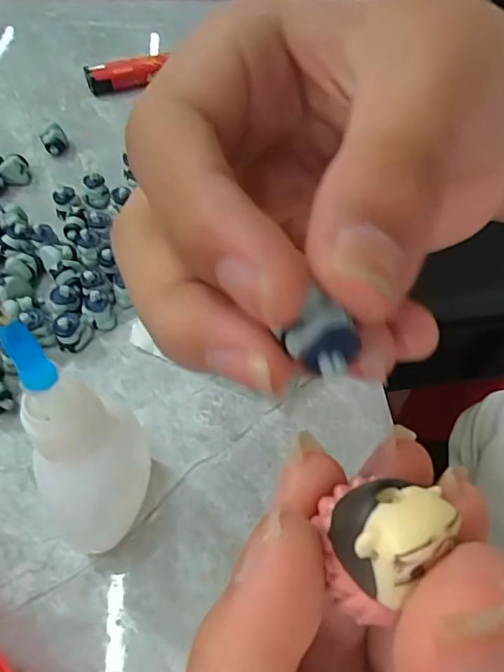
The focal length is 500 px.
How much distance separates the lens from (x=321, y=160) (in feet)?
0.405

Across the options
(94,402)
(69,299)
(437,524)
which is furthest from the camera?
(69,299)

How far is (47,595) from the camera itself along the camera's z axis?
0.446 ft

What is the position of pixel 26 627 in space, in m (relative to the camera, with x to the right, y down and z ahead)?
(-0.059, 0.077, 0.131)

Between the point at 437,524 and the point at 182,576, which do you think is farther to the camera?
the point at 182,576

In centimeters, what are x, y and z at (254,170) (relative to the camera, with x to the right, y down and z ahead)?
(0.1, -3.7, 11.1)

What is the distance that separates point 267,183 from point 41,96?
22.7 cm

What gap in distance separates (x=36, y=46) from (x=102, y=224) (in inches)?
7.43

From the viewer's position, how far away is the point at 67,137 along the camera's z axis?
0.255 metres

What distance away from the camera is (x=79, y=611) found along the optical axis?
134 millimetres

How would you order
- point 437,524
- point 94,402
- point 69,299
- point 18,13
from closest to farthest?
point 437,524 < point 94,402 < point 69,299 < point 18,13

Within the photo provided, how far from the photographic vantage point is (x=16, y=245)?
199 mm

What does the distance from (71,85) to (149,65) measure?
0.046 metres

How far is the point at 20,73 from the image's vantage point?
0.291m

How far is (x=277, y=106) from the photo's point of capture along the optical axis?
0.105 m

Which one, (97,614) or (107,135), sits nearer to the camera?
(97,614)

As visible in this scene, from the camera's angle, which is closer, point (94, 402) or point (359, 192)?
point (359, 192)

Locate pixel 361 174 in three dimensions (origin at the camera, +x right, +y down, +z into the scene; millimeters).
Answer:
(17, -25, 78)

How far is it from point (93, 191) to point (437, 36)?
0.561 ft

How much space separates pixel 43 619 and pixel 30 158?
205mm

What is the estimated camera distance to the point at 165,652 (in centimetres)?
13.0

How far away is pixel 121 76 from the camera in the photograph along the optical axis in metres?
0.277
